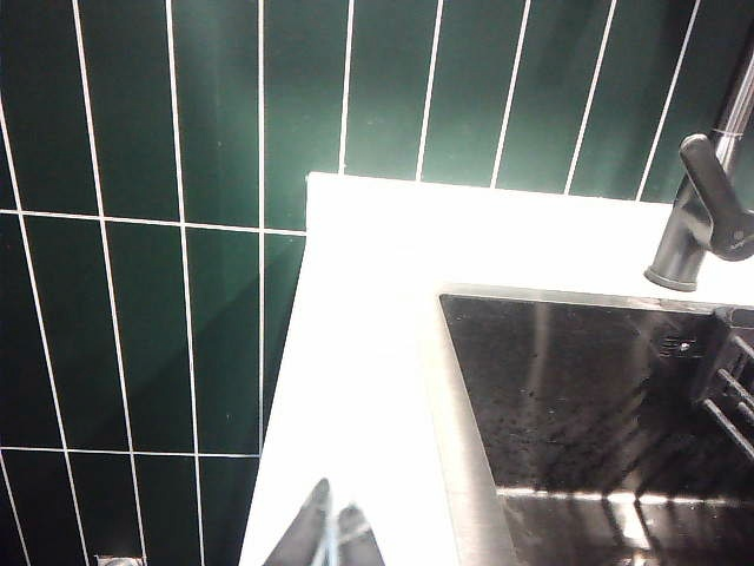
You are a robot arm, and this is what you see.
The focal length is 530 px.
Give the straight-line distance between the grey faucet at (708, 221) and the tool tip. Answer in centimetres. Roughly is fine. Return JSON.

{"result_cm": 44}

